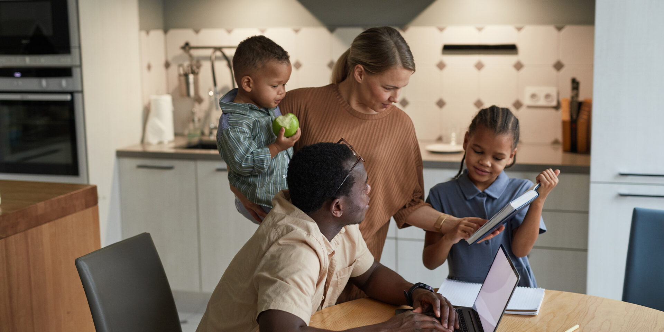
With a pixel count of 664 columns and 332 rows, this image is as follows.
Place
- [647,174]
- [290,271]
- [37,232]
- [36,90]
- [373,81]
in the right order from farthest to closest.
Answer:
[36,90] → [647,174] → [37,232] → [373,81] → [290,271]

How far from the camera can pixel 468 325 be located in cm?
123

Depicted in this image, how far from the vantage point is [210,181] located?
2881 millimetres

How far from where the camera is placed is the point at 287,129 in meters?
1.57

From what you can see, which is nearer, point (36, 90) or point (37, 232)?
point (37, 232)

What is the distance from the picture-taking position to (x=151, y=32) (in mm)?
3309

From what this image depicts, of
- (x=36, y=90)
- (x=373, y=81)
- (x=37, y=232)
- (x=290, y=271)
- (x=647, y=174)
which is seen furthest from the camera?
(x=36, y=90)

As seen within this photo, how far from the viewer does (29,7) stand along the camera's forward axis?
2.81 m

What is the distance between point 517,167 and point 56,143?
7.57ft

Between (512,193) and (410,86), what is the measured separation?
154 cm

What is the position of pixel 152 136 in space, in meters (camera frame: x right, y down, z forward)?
(-1.03, -0.17, 3.19)

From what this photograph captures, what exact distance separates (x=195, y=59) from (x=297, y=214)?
2.40 metres

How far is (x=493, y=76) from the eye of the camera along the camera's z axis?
2971 mm

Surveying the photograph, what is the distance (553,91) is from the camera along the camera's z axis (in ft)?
9.50

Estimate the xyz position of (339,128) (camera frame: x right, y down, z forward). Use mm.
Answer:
(21, -112, 1658)

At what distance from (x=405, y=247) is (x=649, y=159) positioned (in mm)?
1139

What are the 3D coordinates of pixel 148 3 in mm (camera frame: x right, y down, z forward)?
(-1081, -955, 3254)

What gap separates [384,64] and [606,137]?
125 cm

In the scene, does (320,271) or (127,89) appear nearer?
(320,271)

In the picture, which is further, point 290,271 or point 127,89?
point 127,89

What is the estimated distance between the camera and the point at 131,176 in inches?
118

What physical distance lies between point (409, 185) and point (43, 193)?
4.26ft

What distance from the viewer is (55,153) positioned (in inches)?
114
